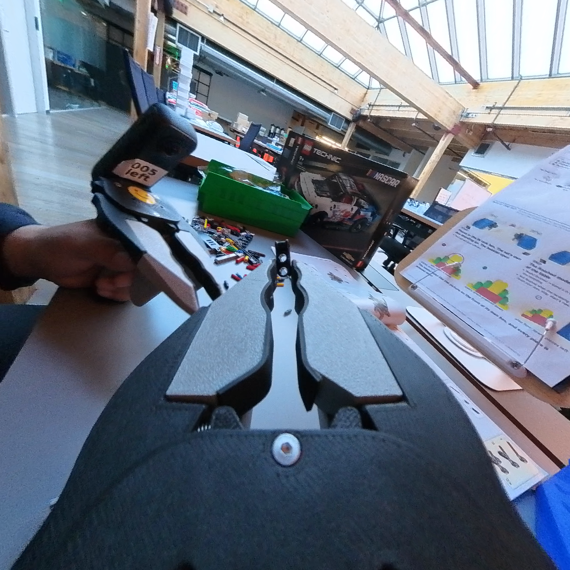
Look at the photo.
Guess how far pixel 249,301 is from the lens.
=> 0.099 m.
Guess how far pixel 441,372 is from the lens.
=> 0.390 m.
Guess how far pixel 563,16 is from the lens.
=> 4.005 m.
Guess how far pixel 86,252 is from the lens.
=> 0.224 m.
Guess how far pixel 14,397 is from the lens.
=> 0.171 m.
